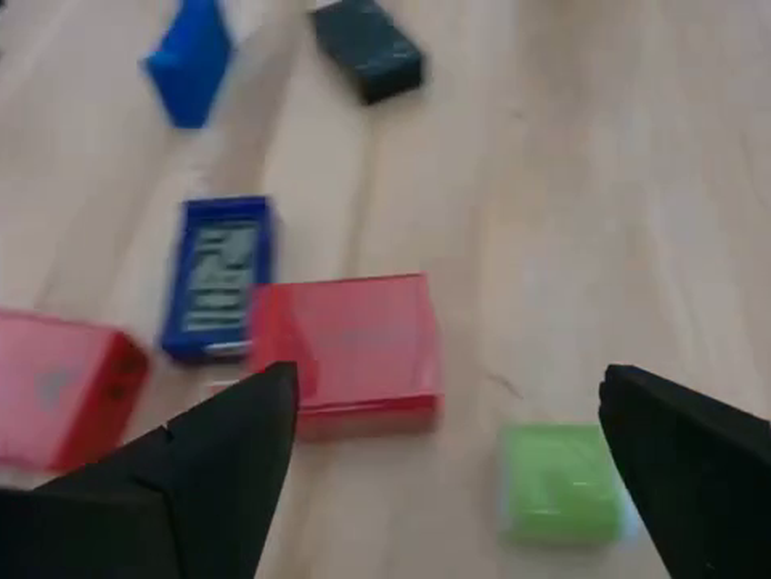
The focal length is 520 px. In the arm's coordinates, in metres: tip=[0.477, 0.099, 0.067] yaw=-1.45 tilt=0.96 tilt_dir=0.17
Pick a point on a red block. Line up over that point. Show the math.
Red block: pixel (20, 394)
Going straight down, the gripper lands at: (445, 465)
Error right in the picture ≈ -0.121 m
Error up in the picture ≈ 0.014 m
Picture right, in the arm's axes = (cos(yaw), sin(yaw)) = (cos(-1.45), sin(-1.45)) = (0.121, -0.993)
Picture up, in the arm's axes = (-sin(yaw), cos(yaw)) = (0.993, 0.121)
Move = error right * picture right + error up * picture up = -0.121 * (0.121, -0.993) + 0.014 * (0.993, 0.121) = (-0.001, 0.122) m
New position = tip + move = (0.477, 0.099) + (-0.001, 0.122) = (0.476, 0.221) m
Length of the move = sqrt((-0.001)^2 + 0.122^2) = 0.122 m
Lined up already (within 0.02 m)? 0.122 >= 0.02, so no
